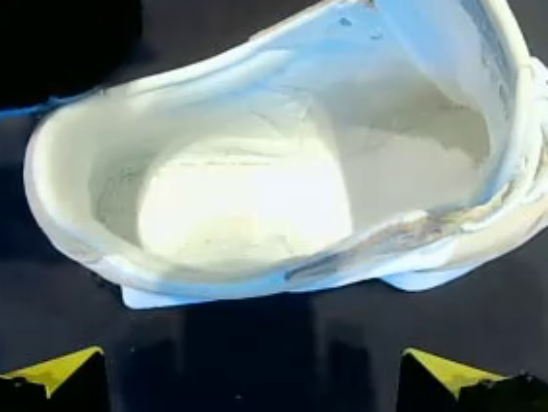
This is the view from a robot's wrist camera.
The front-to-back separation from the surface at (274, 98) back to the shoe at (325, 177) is 3 centimeters.
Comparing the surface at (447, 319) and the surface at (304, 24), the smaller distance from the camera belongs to the surface at (304, 24).
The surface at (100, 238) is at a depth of 11 centimeters.
